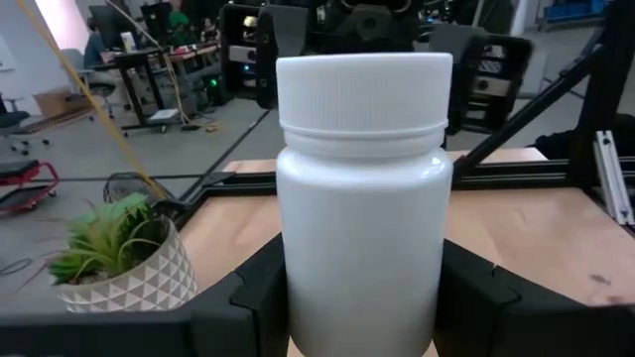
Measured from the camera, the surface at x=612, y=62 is 18.6 in away.
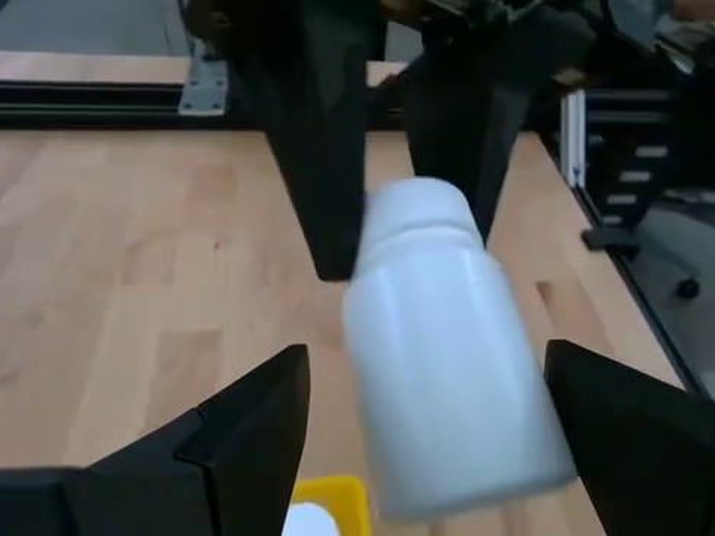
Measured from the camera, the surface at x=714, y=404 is 2.8 in away.
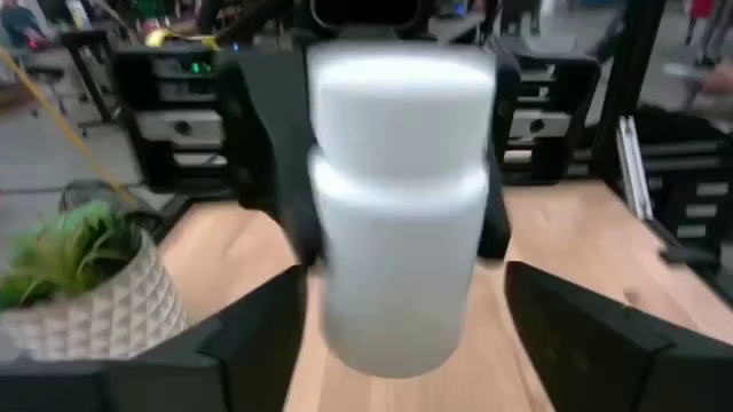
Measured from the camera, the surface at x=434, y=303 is 3.1 in away.
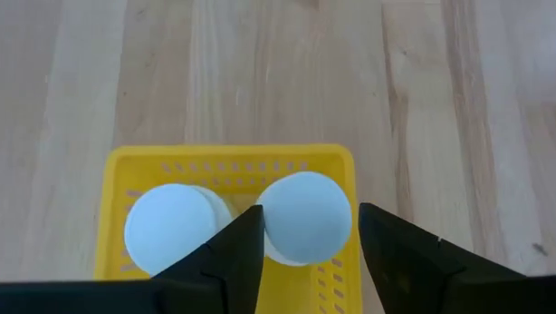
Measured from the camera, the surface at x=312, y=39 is 8.4 in away.
